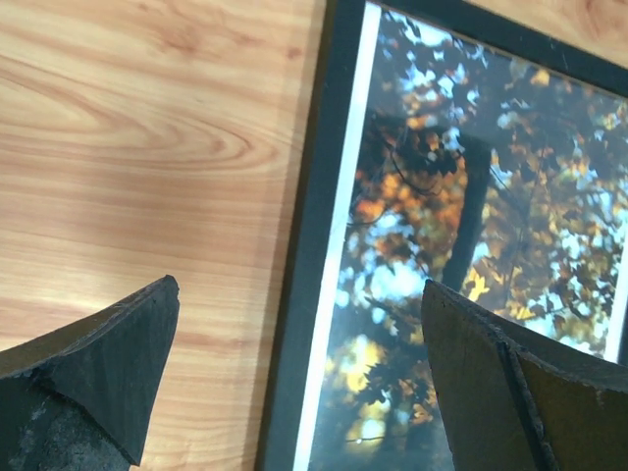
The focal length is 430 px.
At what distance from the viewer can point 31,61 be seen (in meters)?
0.219

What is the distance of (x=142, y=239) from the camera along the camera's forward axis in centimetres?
24.3

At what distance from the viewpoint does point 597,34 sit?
364 mm

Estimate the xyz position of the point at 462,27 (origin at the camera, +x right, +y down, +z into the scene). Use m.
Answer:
(0.104, -0.145, 0.298)

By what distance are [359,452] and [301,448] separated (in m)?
0.044

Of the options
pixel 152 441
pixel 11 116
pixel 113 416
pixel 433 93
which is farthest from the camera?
pixel 433 93

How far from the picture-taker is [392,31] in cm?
28.1

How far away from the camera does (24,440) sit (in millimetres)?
64

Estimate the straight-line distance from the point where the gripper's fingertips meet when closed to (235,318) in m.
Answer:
0.128

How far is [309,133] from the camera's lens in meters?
0.272

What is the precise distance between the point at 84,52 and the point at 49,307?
5.57 inches

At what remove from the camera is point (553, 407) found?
7.3cm

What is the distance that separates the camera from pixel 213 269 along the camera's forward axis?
259mm

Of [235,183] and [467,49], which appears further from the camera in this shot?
[467,49]

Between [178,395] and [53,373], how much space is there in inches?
7.88

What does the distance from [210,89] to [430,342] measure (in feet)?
0.638

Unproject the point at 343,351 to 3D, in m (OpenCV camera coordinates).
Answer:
(0.020, 0.077, 0.280)

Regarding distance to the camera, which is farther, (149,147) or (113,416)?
(149,147)

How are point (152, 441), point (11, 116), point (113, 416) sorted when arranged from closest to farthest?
point (113, 416), point (11, 116), point (152, 441)

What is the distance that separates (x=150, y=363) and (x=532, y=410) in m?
0.097

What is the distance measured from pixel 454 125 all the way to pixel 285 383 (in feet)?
0.692

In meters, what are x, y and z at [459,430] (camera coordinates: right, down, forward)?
(0.039, 0.053, 0.114)

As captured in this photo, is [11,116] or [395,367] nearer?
[11,116]

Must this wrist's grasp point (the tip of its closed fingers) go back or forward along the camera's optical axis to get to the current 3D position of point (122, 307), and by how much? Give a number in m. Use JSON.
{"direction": "back", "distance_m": 0.038}

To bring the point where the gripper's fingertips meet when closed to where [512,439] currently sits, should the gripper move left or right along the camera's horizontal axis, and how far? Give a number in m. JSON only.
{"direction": "right", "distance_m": 0.046}

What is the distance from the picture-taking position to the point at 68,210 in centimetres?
22.8

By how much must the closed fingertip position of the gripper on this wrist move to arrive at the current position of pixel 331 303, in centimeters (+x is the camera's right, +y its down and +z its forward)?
(1.7, 2.5, 12.6)
